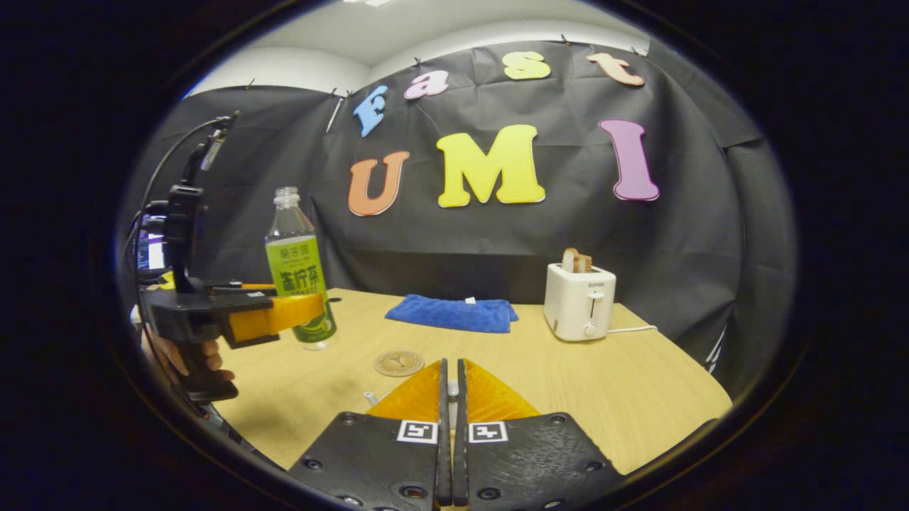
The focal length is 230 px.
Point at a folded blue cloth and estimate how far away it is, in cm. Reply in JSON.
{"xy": [451, 315], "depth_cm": 61.1}
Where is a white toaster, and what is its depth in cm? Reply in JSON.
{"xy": [579, 302], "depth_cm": 39.9}
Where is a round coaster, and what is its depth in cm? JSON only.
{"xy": [399, 362], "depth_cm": 36.9}
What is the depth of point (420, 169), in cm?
79.9
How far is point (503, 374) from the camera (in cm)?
33.6
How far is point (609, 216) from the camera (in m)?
0.52
